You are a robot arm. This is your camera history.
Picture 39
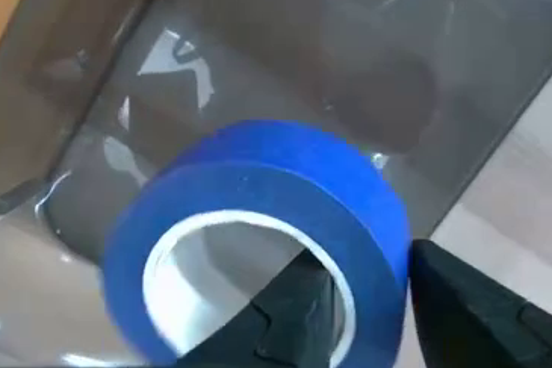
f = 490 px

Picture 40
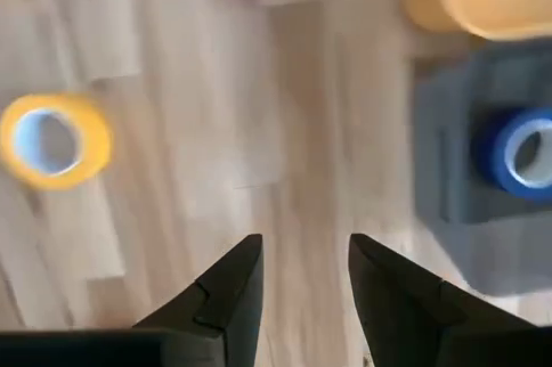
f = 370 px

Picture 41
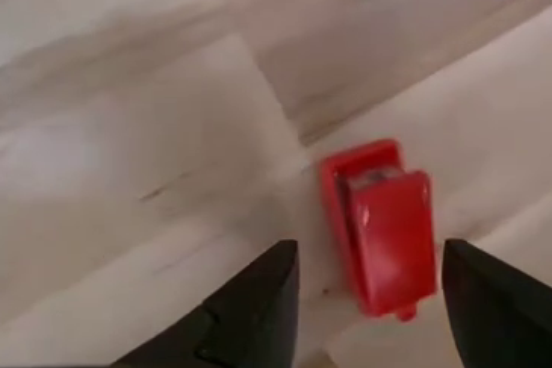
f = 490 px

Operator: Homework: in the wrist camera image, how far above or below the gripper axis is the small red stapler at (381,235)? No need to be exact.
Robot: 7mm up
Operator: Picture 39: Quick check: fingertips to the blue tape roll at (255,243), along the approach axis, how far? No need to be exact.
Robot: 51mm
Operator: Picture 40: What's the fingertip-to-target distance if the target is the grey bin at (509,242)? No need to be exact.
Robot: 255mm
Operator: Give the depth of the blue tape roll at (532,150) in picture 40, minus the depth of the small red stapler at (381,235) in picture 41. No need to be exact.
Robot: 151mm
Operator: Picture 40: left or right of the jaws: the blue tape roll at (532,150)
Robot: Right
